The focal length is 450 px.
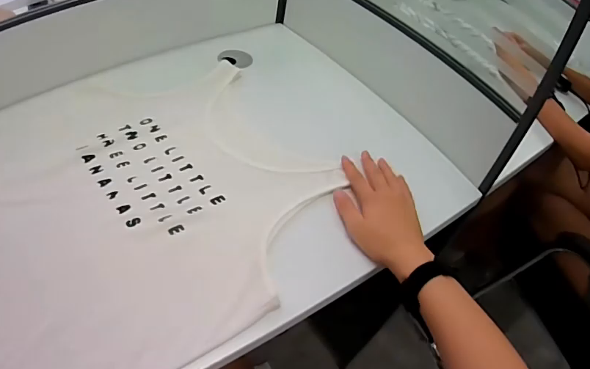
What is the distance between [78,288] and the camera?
409mm

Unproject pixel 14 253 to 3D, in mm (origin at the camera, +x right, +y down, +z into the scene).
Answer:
(-305, 69, 421)

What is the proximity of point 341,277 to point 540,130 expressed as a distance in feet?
2.040

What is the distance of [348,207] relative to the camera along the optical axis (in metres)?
0.538

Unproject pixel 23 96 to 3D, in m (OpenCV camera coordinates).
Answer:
(-0.394, -0.148, 0.580)

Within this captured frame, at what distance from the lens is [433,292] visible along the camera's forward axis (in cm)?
42.3

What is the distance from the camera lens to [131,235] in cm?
47.0

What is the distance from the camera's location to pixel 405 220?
53.4 centimetres

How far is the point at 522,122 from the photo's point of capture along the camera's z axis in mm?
560

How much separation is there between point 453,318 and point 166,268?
0.292 metres

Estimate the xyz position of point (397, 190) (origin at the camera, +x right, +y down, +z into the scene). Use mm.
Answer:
(133, 5, 576)

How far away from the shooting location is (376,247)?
49.1cm

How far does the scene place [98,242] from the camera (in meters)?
0.454

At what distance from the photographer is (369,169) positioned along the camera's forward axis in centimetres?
59.3
